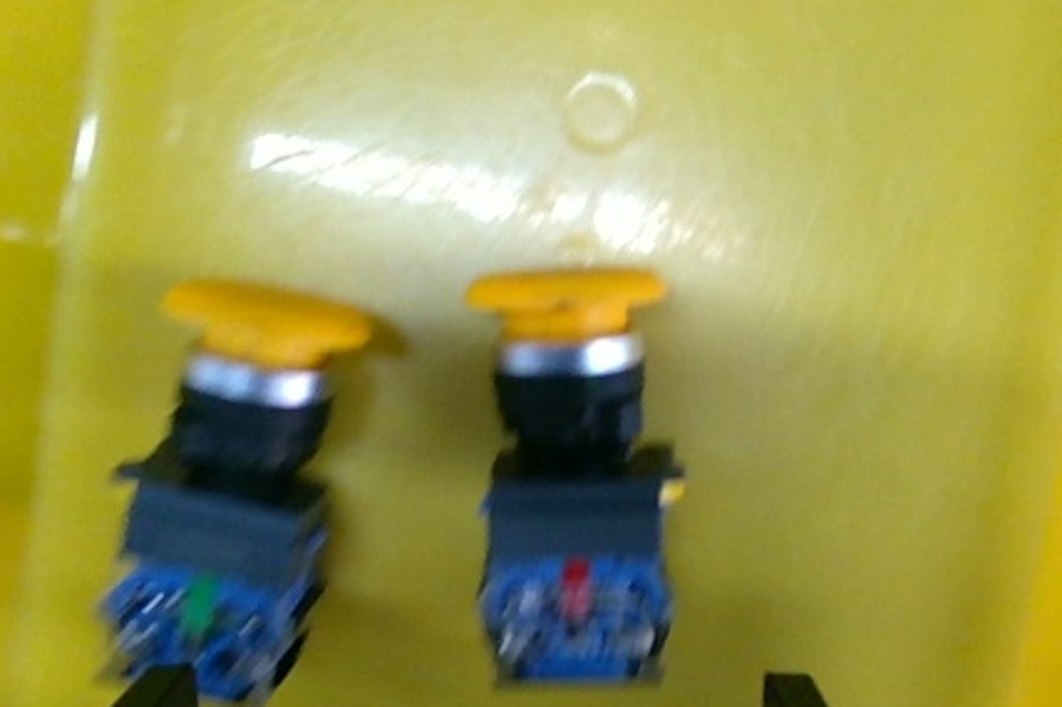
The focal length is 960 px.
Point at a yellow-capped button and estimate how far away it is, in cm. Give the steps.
Position in the image: (274, 328)
Endpoints: (165, 301), (355, 348)
Size in pixels = sqrt((355 - 165)^2 + (348 - 301)^2) = 196 px
Real size: about 3.6 cm
Depth = focal length * real size / size in pixels = 960 * 3.6 / 196 = 17.6 cm
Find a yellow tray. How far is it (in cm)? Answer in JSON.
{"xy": [934, 55], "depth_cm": 20.0}
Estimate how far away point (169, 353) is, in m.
0.20
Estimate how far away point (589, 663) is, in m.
0.18
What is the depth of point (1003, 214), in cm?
20.2
